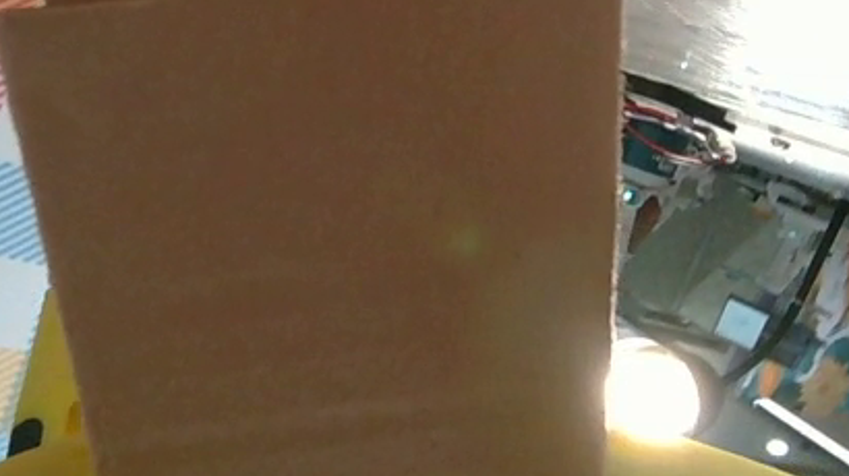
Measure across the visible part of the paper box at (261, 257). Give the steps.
Real size ~ 3.8 cm
Opposite edges: (48, 257), (611, 257)
Size in the image = 611 - 48 = 563 px
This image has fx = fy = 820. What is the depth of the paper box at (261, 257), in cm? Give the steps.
Depth = focal length * real size / size in the image = 820 * 3.8 / 563 = 5.5 cm
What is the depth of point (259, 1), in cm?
4.9
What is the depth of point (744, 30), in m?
0.192
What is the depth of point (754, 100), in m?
0.341
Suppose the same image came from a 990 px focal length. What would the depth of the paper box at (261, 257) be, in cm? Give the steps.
Depth = focal length * real size / size in the image = 990 * 3.8 / 563 = 6.7 cm
